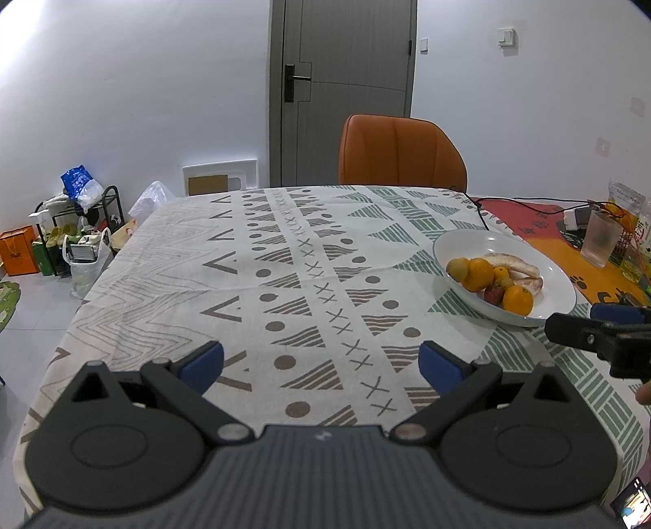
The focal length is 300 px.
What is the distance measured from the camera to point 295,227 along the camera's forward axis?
1.496 ft

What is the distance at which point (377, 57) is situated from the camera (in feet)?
4.81

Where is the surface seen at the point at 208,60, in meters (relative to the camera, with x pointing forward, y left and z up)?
(1.289, 0.635, 1.168)

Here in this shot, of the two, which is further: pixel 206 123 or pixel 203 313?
pixel 206 123

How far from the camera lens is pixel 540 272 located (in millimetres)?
347

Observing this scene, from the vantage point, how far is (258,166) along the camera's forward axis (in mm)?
1692

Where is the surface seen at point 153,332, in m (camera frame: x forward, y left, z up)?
(0.258, 0.165, -0.060)

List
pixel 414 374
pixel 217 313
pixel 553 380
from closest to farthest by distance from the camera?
1. pixel 553 380
2. pixel 414 374
3. pixel 217 313

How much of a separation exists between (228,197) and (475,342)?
50.7 centimetres

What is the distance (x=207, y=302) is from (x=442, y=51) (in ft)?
5.61

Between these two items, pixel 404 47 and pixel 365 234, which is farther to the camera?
pixel 404 47

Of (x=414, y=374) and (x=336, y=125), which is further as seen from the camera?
(x=336, y=125)

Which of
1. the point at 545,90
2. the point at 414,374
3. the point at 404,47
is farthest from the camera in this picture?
the point at 404,47

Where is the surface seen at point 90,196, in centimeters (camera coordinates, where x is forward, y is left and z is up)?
(133.6, 134.9, 43.4)

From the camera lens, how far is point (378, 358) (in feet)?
0.82

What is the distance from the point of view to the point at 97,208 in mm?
1428

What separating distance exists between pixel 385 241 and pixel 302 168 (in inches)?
57.70

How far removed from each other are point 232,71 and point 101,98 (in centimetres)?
82.5

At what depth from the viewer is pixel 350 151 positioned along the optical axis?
2.621 feet

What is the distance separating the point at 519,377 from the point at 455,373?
26 mm

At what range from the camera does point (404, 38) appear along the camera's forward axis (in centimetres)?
141.0

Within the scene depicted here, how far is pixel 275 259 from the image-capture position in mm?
374

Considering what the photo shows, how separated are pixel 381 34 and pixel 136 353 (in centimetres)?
196.3
